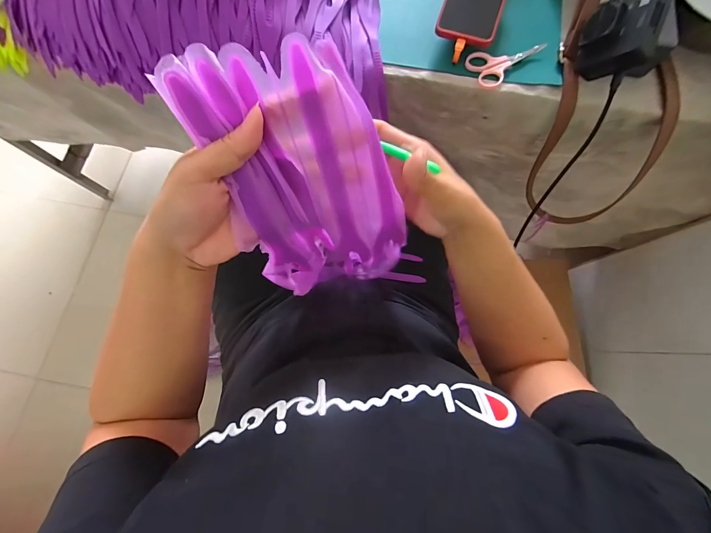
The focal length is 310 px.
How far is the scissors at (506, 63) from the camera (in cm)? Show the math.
Edge pixels: (465, 60), (542, 50)
True size parallel to the image plane ≈ 10.6 cm
Apparent size = √((542 - 465)² + (60 - 50)²) = 78 px
Depth = focal length · true size / apparent size = 310 · 10.6 / 78 = 42.1 cm
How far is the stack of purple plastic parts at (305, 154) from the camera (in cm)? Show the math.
Edge pixels: (160, 60), (424, 280)
True size parallel to the image plane ≈ 29.3 cm
Apparent size = √((424 - 160)² + (280 - 60)²) = 344 px
Depth = focal length · true size / apparent size = 310 · 29.3 / 344 = 26.4 cm
